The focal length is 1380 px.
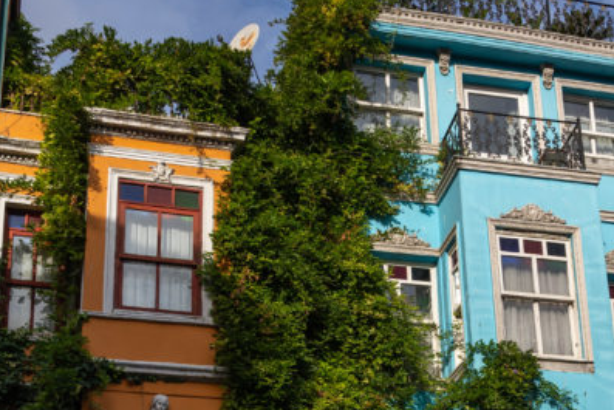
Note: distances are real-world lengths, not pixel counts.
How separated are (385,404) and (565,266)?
3538mm

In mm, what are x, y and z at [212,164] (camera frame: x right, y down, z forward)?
(-1293, -550, 19339)

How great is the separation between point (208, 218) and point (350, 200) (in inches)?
92.6

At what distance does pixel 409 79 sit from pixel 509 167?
9.08 ft

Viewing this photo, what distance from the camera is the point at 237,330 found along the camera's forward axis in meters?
17.8

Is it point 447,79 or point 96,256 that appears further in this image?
point 447,79

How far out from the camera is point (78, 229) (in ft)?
60.7

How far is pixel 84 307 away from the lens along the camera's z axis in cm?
1777

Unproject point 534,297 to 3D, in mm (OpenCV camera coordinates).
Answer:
(3235, 1317, 19525)

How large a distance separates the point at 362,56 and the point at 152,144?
4125mm

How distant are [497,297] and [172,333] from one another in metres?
4.61

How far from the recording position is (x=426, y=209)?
68.3 ft

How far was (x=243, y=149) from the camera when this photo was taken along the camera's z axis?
19.7 metres

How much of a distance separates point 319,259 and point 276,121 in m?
2.33

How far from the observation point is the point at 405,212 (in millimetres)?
20709

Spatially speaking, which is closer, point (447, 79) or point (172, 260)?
point (172, 260)

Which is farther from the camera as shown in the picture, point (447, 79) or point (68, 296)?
point (447, 79)

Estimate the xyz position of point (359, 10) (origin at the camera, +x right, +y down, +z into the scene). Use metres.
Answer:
(0.81, -2.96, 21.30)

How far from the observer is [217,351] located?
17.8 meters

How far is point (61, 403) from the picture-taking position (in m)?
17.0

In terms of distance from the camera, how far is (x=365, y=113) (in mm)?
21532
